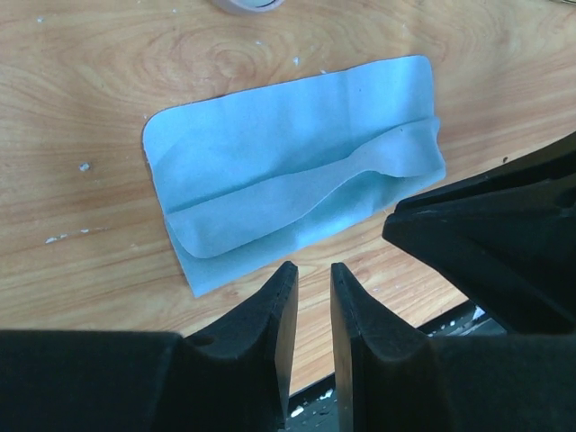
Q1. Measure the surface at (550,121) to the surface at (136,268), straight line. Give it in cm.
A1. 27.1 cm

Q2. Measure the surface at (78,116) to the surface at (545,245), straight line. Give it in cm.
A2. 15.2 cm

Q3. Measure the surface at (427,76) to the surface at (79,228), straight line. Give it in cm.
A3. 16.3 cm

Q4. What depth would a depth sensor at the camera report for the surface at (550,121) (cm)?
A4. 25.2 cm

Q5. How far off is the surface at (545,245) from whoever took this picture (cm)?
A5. 11.9 cm

